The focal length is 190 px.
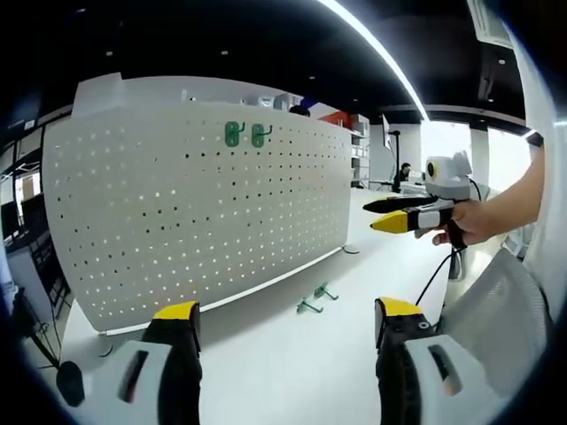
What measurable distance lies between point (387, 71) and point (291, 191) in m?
3.648

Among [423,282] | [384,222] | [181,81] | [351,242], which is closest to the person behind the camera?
[384,222]

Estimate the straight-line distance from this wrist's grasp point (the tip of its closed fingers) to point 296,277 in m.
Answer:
0.328

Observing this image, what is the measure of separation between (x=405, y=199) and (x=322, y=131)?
0.844 ft

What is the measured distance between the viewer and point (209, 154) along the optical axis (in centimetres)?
26.8

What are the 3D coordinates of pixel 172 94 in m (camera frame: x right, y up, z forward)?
(-1.614, 1.735, 1.873)

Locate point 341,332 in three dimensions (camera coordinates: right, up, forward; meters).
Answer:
(0.094, -0.196, 0.263)

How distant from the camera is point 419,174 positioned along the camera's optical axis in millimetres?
3131

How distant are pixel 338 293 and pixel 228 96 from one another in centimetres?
307.1

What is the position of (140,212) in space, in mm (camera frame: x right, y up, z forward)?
(-213, 6, 214)

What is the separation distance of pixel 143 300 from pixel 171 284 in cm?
6.5

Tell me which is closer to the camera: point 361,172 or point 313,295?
point 313,295

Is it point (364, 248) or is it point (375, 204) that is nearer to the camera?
point (375, 204)

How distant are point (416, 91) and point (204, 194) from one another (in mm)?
4435

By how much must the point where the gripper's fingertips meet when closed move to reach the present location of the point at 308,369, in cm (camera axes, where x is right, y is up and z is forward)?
(3.5, -16.5, 7.2)

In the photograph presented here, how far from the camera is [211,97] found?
7.404 feet

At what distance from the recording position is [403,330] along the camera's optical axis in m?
0.063

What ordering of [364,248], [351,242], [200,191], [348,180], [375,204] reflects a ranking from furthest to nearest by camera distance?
[351,242] > [364,248] > [348,180] > [375,204] > [200,191]

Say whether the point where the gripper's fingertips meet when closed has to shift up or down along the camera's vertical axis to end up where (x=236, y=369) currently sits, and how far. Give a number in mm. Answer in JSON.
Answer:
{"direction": "down", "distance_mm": 167}

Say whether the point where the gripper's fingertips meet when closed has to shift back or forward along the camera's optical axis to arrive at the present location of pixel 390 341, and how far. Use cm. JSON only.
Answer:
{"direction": "back", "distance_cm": 6.6}

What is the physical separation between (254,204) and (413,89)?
150.54 inches

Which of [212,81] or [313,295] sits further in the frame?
[212,81]

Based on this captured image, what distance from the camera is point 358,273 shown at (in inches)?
17.25

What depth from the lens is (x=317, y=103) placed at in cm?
358.2

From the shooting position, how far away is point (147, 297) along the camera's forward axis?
0.764 feet

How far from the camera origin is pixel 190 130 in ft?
0.777

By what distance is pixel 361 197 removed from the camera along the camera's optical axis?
1460 mm
